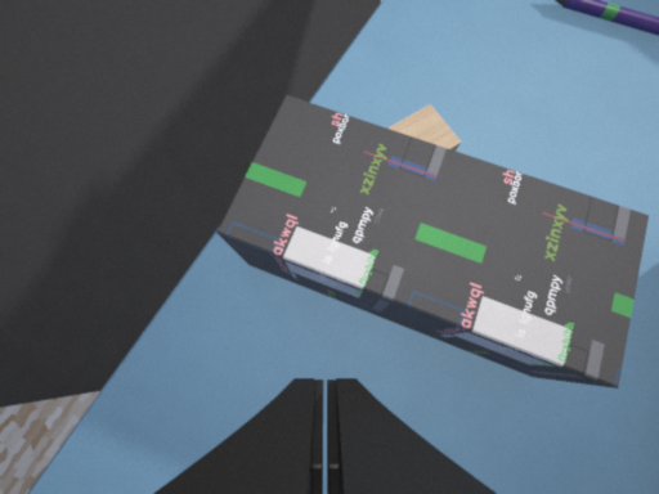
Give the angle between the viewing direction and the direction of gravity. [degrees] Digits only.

16

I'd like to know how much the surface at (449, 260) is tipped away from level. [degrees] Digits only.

0

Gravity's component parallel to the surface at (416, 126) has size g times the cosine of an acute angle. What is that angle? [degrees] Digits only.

90

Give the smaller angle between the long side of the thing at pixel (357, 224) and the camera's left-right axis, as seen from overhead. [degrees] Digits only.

22

